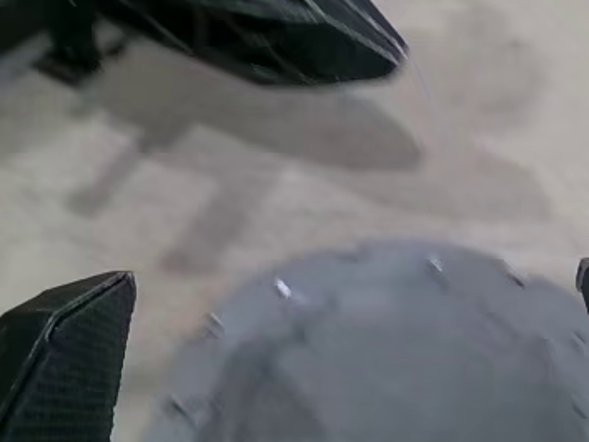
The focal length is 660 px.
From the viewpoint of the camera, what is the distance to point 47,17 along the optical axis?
15.1cm

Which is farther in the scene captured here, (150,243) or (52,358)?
(150,243)

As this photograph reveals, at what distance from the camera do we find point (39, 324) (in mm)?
75

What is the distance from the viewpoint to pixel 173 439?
0.148 m

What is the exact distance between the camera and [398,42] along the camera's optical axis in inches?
5.57

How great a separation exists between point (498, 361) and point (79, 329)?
102 mm

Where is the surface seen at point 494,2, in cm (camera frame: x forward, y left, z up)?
(26.1, -8.0, 8.7)

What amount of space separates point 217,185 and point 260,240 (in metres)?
0.025

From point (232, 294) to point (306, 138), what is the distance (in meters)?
0.064

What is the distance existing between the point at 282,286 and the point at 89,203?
0.068 m

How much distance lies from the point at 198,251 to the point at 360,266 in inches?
1.79

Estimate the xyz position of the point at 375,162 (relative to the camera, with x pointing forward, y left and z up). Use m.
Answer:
(0.205, -0.025, 0.018)

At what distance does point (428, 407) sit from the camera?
145 mm

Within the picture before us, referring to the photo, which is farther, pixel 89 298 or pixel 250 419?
pixel 250 419

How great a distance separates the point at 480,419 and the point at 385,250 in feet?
0.169

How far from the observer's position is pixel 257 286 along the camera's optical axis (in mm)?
172

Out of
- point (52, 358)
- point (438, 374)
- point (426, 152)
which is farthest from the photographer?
point (426, 152)

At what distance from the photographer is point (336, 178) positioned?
0.202 meters

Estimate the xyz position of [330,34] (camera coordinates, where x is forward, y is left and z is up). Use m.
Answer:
(0.134, -0.007, 0.038)

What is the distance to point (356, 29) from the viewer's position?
135 mm

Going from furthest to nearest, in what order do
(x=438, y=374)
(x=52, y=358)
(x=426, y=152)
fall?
(x=426, y=152) > (x=438, y=374) > (x=52, y=358)

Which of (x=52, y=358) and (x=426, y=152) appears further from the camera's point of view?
(x=426, y=152)

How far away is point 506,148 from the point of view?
20.7 centimetres
